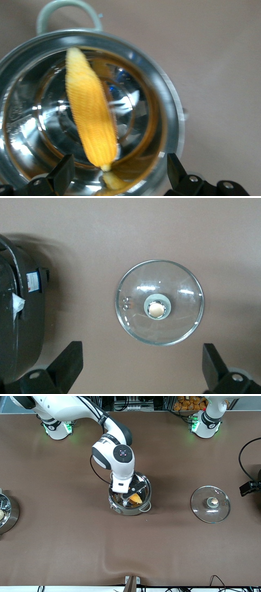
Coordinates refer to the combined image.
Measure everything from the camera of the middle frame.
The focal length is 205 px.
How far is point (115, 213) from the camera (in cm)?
54.1
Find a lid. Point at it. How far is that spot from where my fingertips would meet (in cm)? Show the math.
Where the fingertips would meet: pixel (143, 354), depth ≈ 16.4 cm
Lid: pixel (159, 286), depth ≈ 55.5 cm
Ahead = object depth − fingertip depth = 55.5 − 16.4 = 39.1 cm
Right of the fingertips ≈ 1.9 cm
Down from the fingertips ≈ -3.8 cm
Total distance = √(ahead² + right² + down²) = √(39.1² + 1.9² + (-3.8)²) = 39.3 cm
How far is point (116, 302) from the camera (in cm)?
57.0
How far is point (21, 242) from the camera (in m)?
0.57
